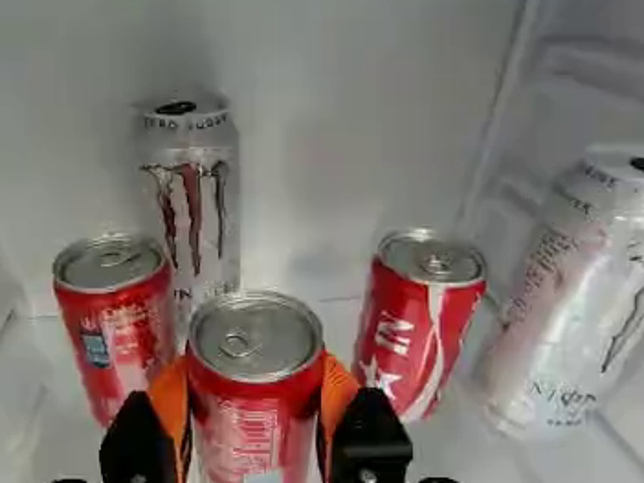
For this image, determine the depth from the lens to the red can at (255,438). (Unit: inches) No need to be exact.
6 in.
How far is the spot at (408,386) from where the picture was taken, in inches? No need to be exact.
10 in.
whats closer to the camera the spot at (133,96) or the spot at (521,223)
The spot at (133,96).
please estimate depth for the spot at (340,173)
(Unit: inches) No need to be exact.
14 in.
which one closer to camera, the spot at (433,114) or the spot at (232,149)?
The spot at (232,149).
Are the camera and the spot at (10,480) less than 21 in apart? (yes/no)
Yes.
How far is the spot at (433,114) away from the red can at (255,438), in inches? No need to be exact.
11 in.
